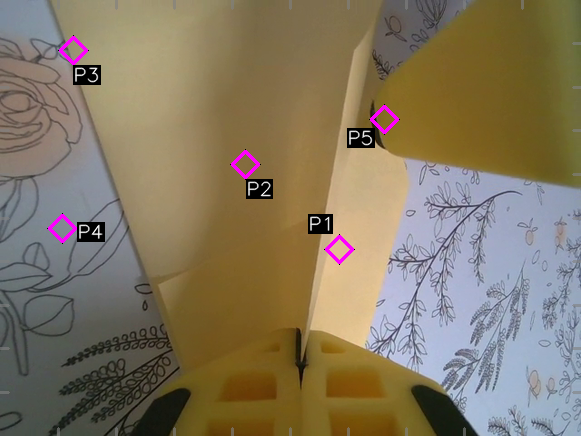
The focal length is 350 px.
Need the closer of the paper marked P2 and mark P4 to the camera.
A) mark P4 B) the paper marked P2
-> A) mark P4
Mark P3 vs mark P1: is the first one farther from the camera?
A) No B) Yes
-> A) No
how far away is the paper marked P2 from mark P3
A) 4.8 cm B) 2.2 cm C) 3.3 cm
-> A) 4.8 cm
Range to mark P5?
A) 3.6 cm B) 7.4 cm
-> B) 7.4 cm
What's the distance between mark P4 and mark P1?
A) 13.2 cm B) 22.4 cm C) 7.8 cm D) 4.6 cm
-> C) 7.8 cm
